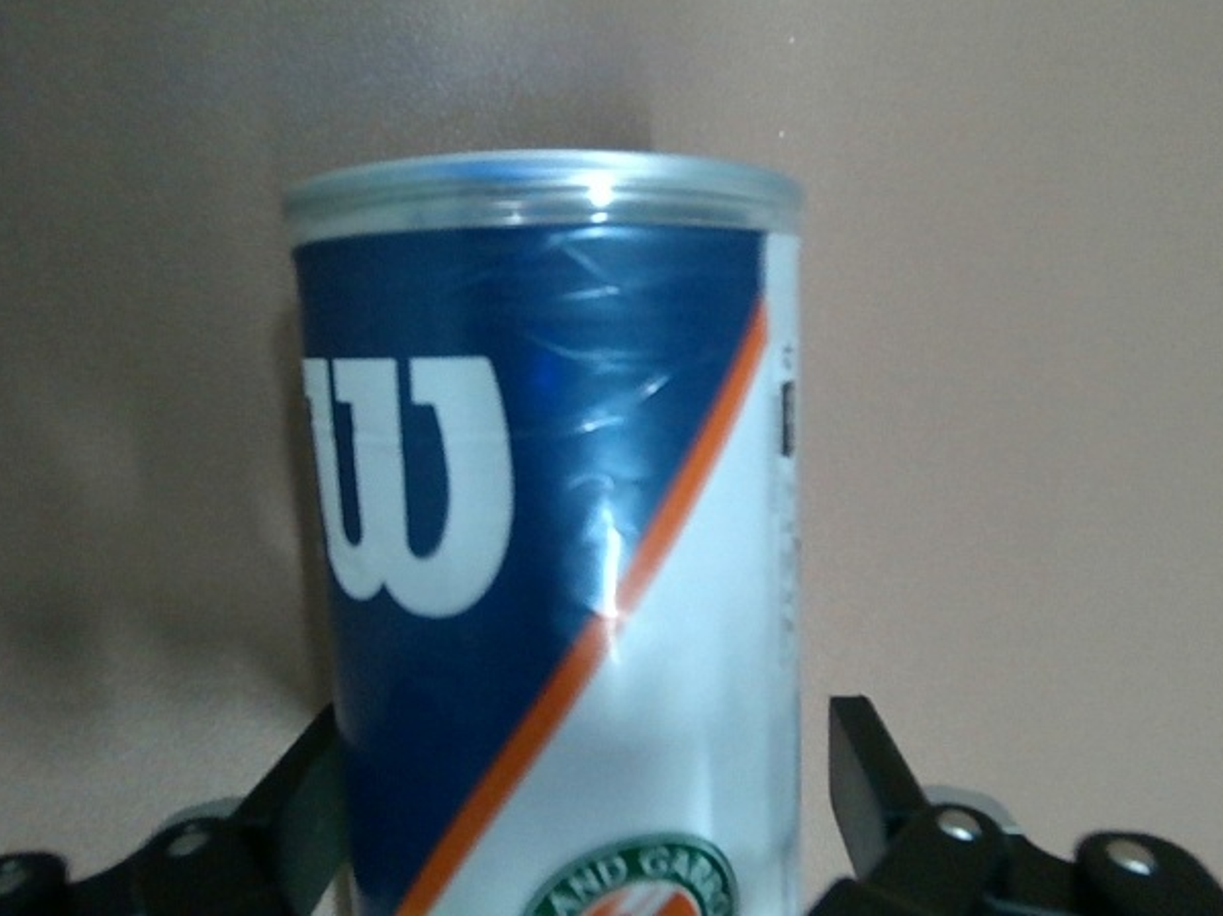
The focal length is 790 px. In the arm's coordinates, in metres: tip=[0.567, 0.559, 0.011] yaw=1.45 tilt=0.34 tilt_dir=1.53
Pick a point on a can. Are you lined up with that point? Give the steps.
Can: at (551, 338)
Where the gripper would land: (601, 716)
Offset right in the image ≈ -0.020 m
Offset up in the image ≈ 0.076 m
Image right, in the arm's axes = (cos(yaw), sin(yaw)) = (cos(1.45), sin(1.45)) = (0.121, 0.993)
Image up, in the arm's axes = (-sin(yaw), cos(yaw)) = (-0.993, 0.121)
Move = offset right × image right + offset up × image up = -0.020 × (0.121, 0.993) + 0.076 × (-0.993, 0.121) = (-0.078, -0.011) m
Target = tip + move = (0.567, 0.559) + (-0.078, -0.011) = (0.489, 0.548) m
Distance to move = √((-0.078)² + (-0.011)²) = 0.079 m
Lined up (within 0.02 m)? 0.079 ≥ 0.02, so no
